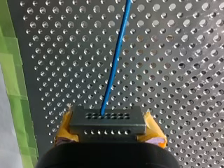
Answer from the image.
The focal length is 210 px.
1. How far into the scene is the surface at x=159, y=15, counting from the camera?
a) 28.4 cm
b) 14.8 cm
a
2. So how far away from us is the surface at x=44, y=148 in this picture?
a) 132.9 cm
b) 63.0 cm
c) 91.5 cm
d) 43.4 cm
d
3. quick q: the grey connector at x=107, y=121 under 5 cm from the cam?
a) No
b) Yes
a
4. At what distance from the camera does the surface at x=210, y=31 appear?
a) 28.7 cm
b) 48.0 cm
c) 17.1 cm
a
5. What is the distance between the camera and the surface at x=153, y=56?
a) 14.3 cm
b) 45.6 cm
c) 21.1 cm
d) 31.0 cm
d
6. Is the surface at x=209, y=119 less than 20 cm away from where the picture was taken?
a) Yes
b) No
b
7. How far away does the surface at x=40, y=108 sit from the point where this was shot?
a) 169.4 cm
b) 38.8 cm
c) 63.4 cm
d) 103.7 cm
b
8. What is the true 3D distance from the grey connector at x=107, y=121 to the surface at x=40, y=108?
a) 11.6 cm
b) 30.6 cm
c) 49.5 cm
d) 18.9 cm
b
